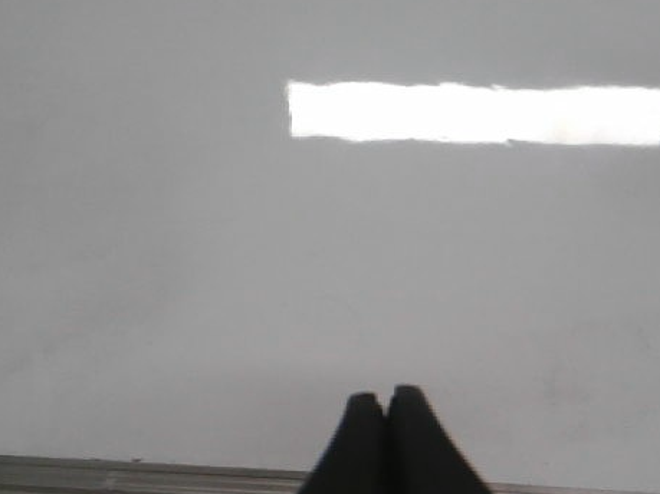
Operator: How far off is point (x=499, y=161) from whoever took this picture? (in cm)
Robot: 26.3
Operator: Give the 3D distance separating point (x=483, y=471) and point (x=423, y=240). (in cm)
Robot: 8.3
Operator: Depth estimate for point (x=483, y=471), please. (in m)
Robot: 0.233
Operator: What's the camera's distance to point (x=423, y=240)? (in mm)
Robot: 257
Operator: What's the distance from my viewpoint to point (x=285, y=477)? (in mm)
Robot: 239
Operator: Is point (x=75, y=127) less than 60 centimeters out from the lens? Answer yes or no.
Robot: yes
